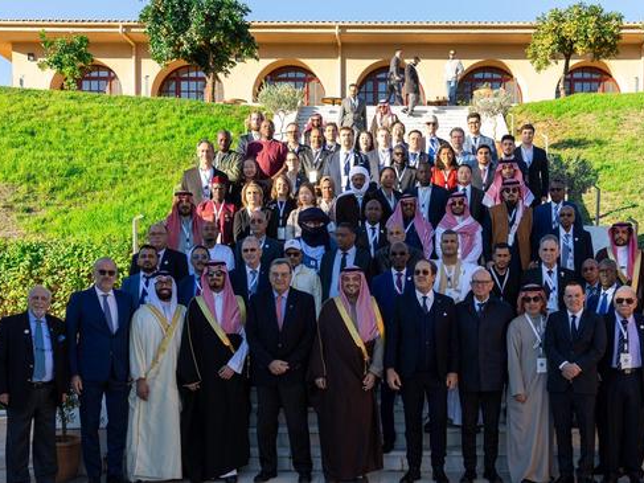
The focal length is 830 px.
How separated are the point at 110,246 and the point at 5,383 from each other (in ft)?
19.3

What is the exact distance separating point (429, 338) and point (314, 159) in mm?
4539

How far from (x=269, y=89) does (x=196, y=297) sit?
1411 cm

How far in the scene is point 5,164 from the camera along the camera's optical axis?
18.0 m

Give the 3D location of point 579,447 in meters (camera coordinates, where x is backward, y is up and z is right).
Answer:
(-7.45, -1.86, 2.33)

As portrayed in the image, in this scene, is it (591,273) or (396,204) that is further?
(396,204)

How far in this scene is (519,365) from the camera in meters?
7.03

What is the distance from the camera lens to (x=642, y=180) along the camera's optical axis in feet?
56.7

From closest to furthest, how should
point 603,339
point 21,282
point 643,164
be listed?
point 603,339 → point 21,282 → point 643,164

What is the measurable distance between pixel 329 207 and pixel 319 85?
2147 cm

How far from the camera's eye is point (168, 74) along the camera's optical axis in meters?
31.0

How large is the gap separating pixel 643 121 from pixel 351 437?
16514mm

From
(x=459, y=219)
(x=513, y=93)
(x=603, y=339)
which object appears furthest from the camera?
(x=513, y=93)

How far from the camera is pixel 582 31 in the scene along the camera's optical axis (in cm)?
2527

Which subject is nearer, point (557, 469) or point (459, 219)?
point (557, 469)

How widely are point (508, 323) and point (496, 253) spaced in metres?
1.04

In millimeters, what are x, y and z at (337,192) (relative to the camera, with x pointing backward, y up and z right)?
(-10609, 628, 204)

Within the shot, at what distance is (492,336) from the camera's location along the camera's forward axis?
709 centimetres

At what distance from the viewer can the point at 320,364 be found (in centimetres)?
716

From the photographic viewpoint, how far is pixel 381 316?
7.31 meters

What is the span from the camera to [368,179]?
9.79m

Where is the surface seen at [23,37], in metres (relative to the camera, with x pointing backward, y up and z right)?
(-29.47, 7.24, -10.63)

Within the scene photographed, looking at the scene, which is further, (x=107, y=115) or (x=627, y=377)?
(x=107, y=115)
